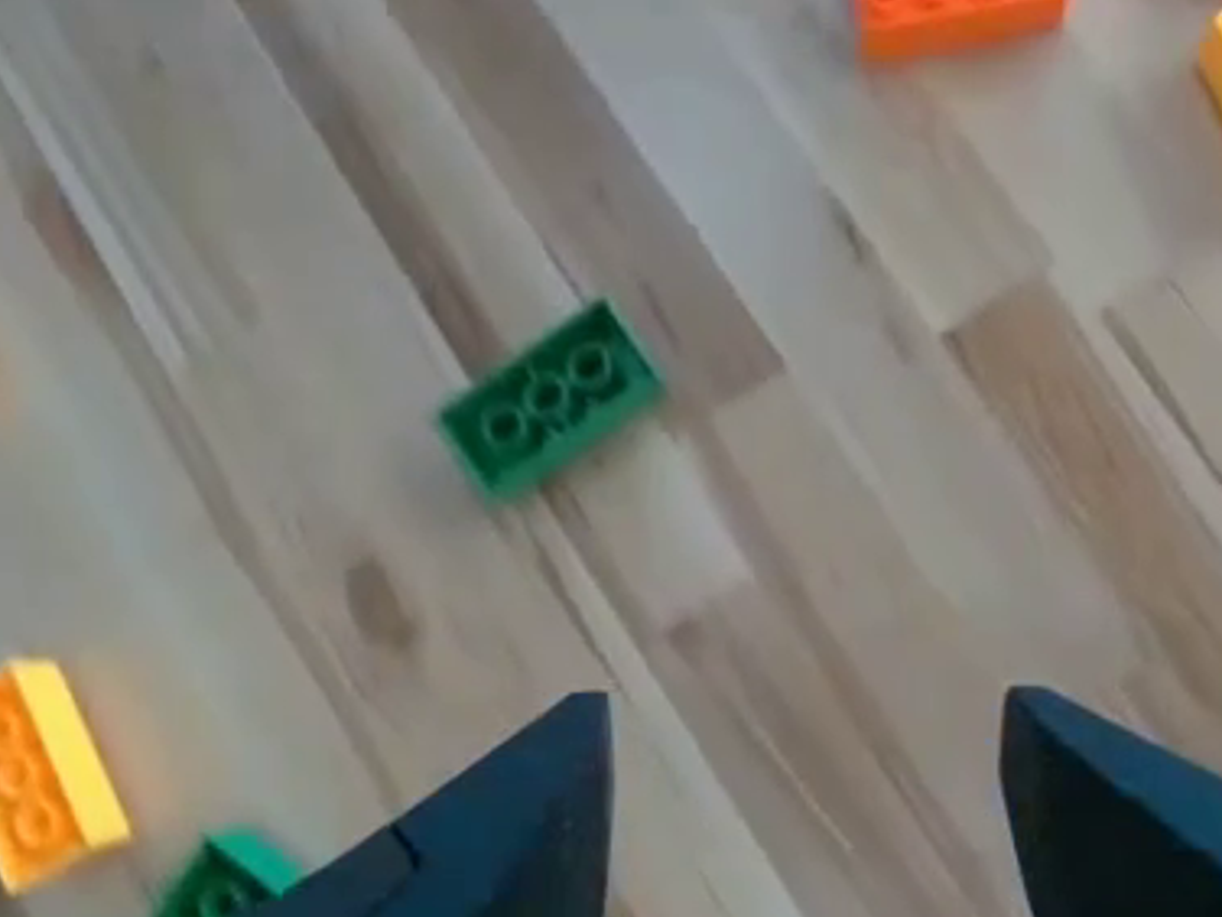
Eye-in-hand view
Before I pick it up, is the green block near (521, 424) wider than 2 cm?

Yes.

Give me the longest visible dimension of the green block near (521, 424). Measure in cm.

6.5

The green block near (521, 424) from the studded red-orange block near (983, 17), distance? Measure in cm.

19.0

